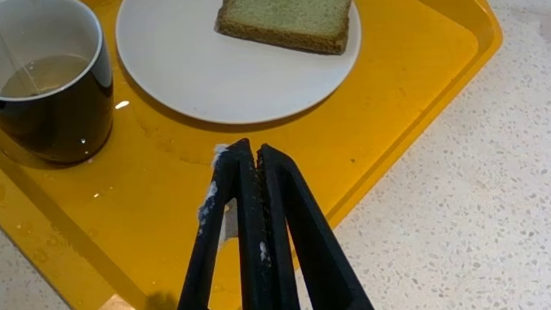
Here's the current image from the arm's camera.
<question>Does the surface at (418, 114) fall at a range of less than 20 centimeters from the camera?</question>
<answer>No</answer>
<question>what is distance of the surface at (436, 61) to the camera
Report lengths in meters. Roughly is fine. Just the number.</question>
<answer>0.45</answer>
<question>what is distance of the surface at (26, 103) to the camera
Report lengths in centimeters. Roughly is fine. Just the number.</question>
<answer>27</answer>
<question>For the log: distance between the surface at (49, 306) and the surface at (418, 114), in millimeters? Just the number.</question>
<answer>305</answer>
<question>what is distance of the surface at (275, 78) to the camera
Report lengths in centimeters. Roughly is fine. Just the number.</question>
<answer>41</answer>
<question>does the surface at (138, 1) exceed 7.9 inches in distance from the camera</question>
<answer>Yes</answer>
